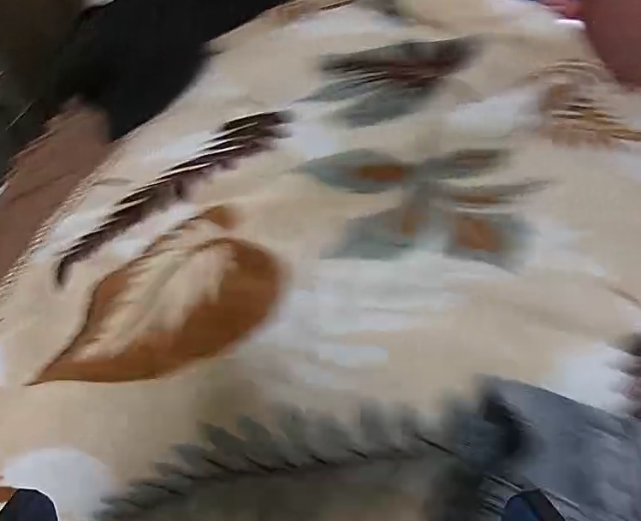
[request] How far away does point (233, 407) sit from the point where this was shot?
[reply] Around 25.6 cm
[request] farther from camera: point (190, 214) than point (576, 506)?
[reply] Yep
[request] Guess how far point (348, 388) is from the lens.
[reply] Around 25.7 cm
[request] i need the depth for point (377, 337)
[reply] Around 27.4 cm
